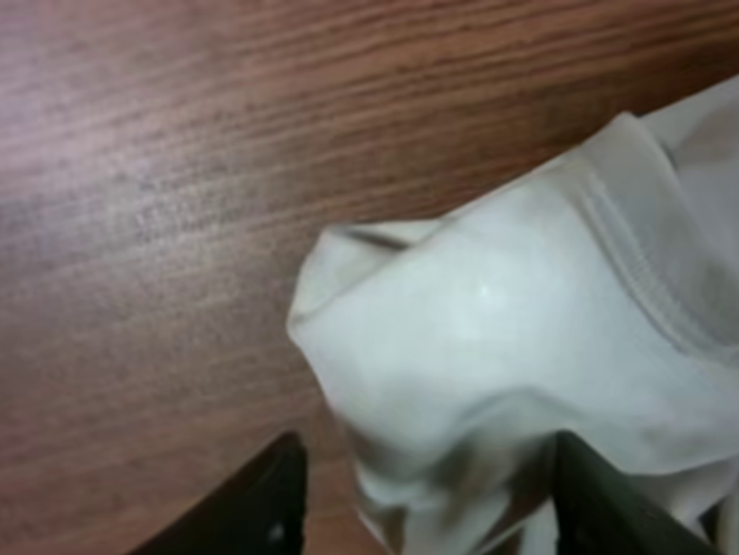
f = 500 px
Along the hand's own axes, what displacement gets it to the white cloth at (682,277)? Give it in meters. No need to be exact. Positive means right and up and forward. +0.05, +0.03, +0.02
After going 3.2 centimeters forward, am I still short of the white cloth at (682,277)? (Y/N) N
